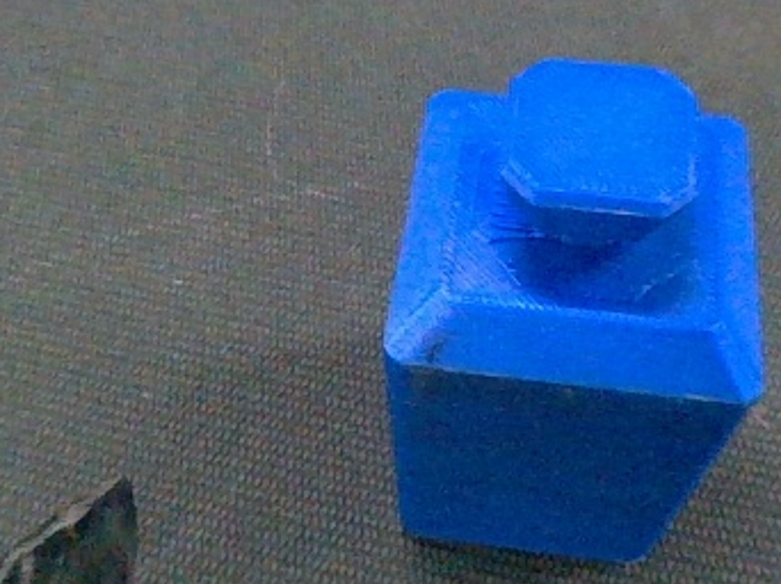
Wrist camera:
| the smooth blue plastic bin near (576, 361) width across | 4.4 cm |
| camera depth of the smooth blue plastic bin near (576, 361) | 11.0 cm |
